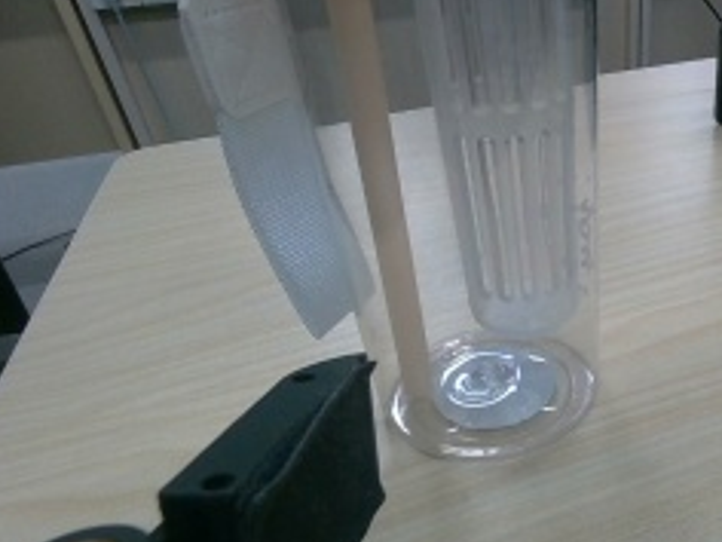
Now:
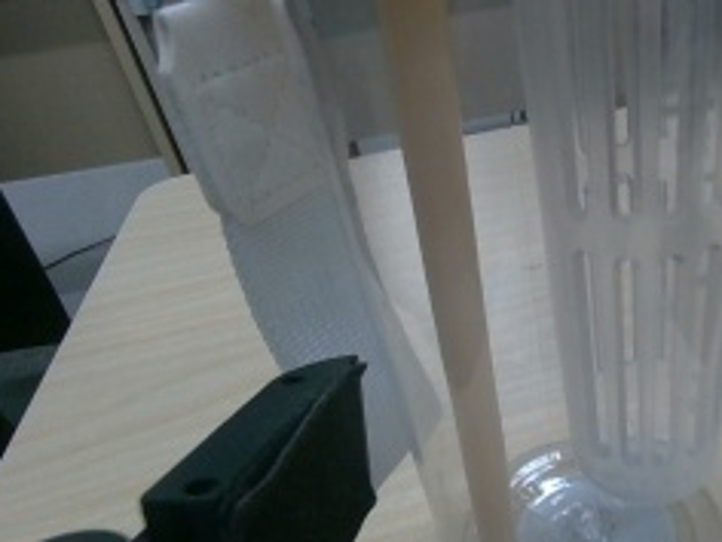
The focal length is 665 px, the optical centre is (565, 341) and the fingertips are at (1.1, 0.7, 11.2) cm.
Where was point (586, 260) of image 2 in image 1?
[462, 141]
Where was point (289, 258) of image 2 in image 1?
[263, 149]
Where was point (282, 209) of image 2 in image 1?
[259, 111]
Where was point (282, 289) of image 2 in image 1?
[259, 170]
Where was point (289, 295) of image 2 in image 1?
[263, 176]
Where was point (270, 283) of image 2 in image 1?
[250, 164]
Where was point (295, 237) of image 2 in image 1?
[266, 133]
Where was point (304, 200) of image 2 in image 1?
[274, 107]
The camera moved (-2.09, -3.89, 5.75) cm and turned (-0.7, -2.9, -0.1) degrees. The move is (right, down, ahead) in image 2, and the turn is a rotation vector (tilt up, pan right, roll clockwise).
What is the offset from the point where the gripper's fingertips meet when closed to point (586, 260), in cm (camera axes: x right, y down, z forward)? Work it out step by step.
Match in image 1: (462, 141)
Lens distortion: small
Corrected for the turn = (462, 141) rotated by (0.7, 2.9, 0.1) degrees = (496, 133)
Parallax in y = 133 − 260 = -127 px
Pixels from centre = 133 − 341 = -208 px
Depth = (focal length × move down − pixels from centre × move ahead) / parallax = (665 × (-3.89) − (-208) × 5.75) / (-127) = (-2586.85 − (-1196)) / (-127) = -1390.85 / (-127) = 11.0 cm
Right of the camera = (x − centre x) × depth / focal length = (586 − 565) × 11.0 / 665 = 0.3 cm
Down from the camera = (y − centre y) × depth / focal length = (260 − 341) × 11.0 / 665 = -1.3 cm
Offset = (right, down, depth) − fingertips = (0.3, -1.3, 11.0) − (1.1, 0.7, 11.2) = (-0.8, -2.0, -0.2) cm
If I closed now, would that point be between the fingertips? no
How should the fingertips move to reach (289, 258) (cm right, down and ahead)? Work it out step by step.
Match in image 1: (263, 149)
Lens distortion: small
Corrected for the turn = (263, 149) rotated by (0.7, 2.9, 0.1) degrees = (302, 144)
Parallax in y = 144 − 258 = -114 px
Pixels from centre = 144 − 341 = -197 px
Depth = (focal length × move down − pixels from centre × move ahead) / parallax = (665 × (-3.89) − (-197) × 5.75) / (-114) = (-2586.85 − (-1132.75)) / (-114) = -1454.1 / (-114) = 12.8 cm
Right of the camera = (x − centre x) × depth / focal length = (289 − 565) × 12.8 / 665 = -5.3 cm
Down from the camera = (y − centre y) × depth / focal length = (258 − 341) × 12.8 / 665 = -1.6 cm
Offset = (right, down, depth) − fingertips = (-5.3, -1.6, 12.8) − (1.1, 0.7, 11.2) = (-6.4, -2.3, 1.6) cm
If I closed now, would that point be between the fingertips? no
